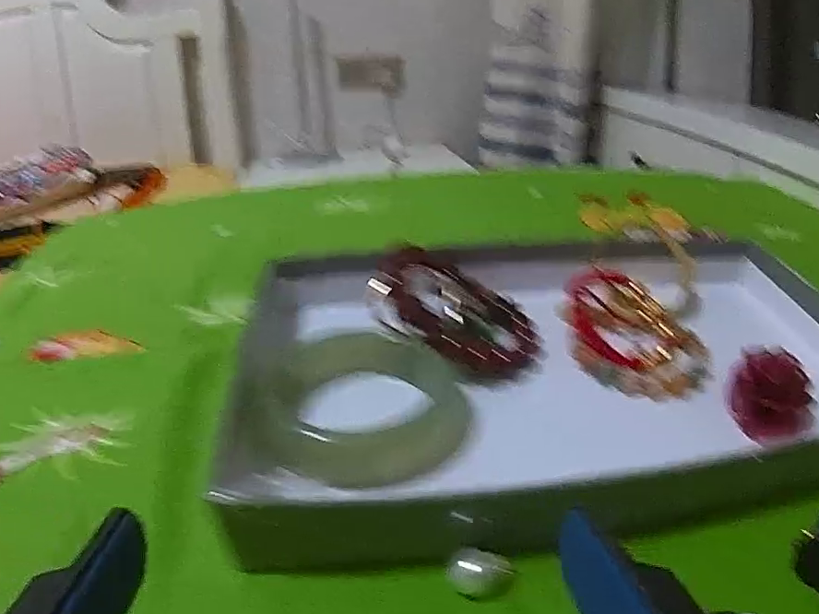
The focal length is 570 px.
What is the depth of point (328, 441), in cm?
18.9
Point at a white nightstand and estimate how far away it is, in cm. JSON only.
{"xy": [429, 157], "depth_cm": 128.3}
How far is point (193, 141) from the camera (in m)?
1.368
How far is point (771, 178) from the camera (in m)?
0.528
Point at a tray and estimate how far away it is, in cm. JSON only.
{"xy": [557, 440], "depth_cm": 20.5}
